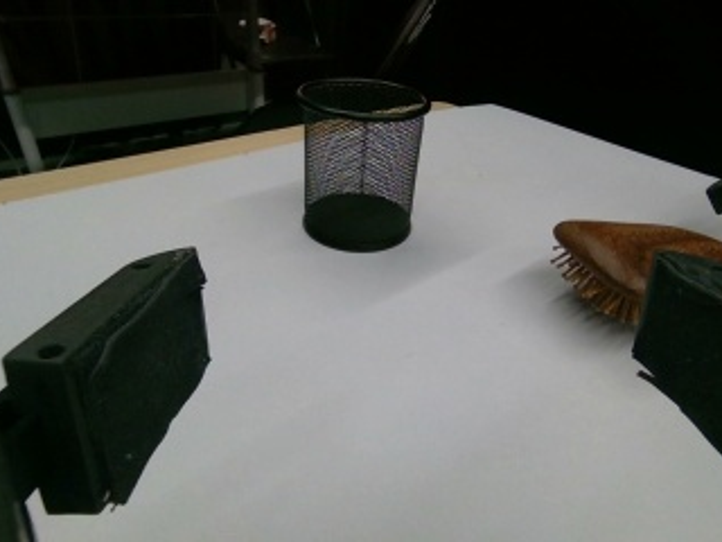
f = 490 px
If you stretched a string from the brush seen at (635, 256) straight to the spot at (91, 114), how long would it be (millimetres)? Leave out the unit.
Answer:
1675
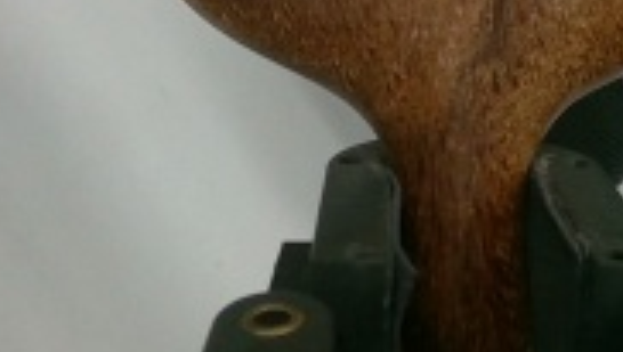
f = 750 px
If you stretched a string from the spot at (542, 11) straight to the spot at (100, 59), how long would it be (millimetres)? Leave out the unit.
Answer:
205
